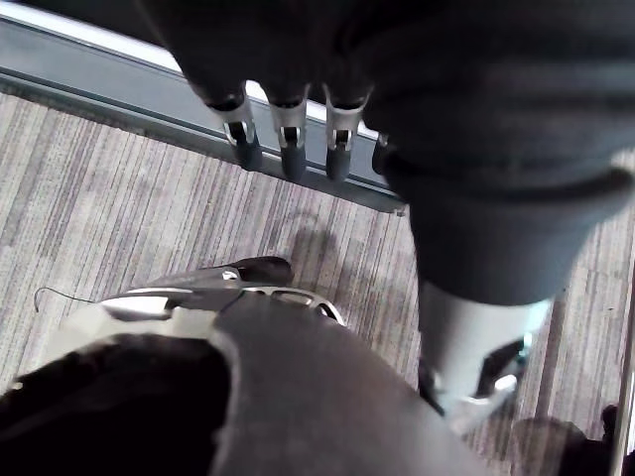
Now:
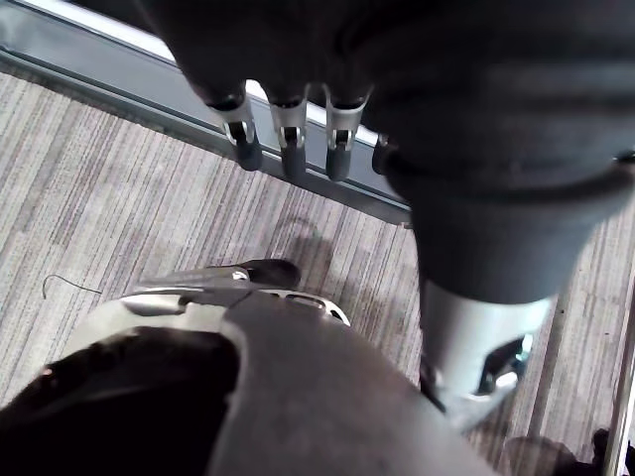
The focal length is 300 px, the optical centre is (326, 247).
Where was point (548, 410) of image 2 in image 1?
[554, 389]
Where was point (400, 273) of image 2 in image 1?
[396, 261]
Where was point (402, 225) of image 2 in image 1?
[395, 213]
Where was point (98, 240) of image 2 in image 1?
[86, 249]
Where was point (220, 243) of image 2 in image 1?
[210, 244]
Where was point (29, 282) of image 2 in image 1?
[20, 296]
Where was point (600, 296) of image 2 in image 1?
[602, 271]
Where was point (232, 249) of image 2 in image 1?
[223, 249]
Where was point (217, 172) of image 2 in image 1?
[202, 171]
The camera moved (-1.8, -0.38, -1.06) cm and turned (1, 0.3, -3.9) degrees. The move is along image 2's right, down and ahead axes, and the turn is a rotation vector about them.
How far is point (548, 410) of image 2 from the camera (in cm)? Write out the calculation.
In image 1: (554, 389)
Lens distortion: small
With the camera's turn undone = (554, 389) rotated by (-1, -0.3, 3.9) degrees = (543, 410)
Disparity in x = 543 - 548 = -5 px, too small to triangulate
Estimated depth ≈ 65.3 cm
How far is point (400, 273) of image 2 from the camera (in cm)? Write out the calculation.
In image 1: (396, 261)
Lens distortion: small
With the camera's turn undone = (396, 261) rotated by (-1, -0.3, 3.9) degrees = (393, 271)
Disparity in x = 393 - 400 = -7 px, too small to triangulate
Estimated depth ≈ 63.0 cm
